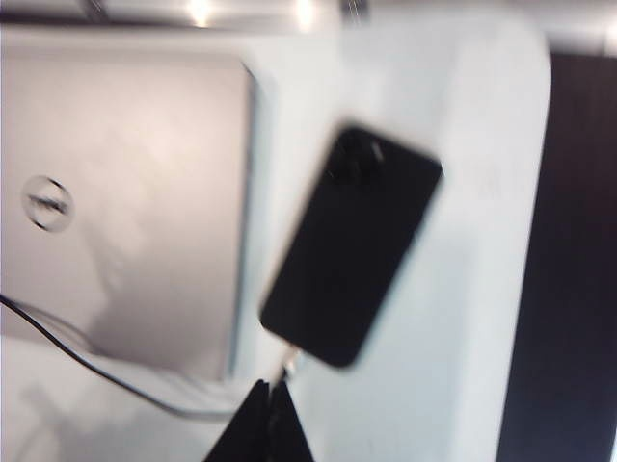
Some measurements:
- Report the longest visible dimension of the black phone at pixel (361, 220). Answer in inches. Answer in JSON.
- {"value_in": 6.3}
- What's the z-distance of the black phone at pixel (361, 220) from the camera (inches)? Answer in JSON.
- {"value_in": 11.7}
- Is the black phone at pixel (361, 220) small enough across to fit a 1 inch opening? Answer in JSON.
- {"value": false}
